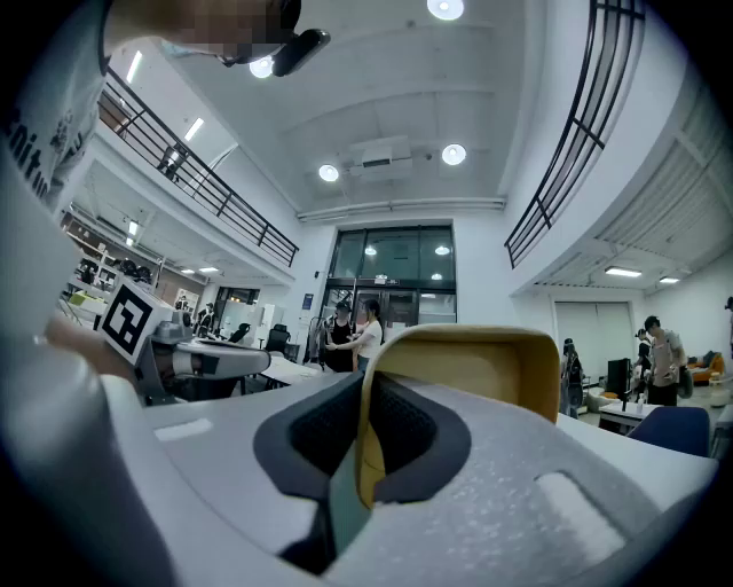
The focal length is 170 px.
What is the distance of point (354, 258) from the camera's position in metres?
4.889

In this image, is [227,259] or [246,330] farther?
[227,259]

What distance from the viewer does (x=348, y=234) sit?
5.237 m

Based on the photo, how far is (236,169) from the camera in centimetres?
296.0

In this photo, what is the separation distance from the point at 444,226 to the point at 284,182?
15.347 ft

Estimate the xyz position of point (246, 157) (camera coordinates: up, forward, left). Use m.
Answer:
(3.167, 3.124, 2.904)

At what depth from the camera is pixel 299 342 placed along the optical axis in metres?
4.170

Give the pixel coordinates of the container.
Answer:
[487,370]

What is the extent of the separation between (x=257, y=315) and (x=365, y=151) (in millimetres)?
4964

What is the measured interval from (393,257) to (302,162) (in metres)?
3.603

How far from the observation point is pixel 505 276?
3.191m

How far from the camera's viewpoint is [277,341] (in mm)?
3733

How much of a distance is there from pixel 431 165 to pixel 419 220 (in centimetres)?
144.0

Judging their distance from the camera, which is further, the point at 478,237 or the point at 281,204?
the point at 281,204

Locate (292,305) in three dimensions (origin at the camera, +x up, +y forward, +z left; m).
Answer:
(-0.494, 4.621, 2.059)

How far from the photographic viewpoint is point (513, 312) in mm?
2933

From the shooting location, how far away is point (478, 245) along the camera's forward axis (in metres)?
3.593

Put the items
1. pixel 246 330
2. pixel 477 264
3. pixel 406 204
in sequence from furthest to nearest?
pixel 406 204
pixel 477 264
pixel 246 330
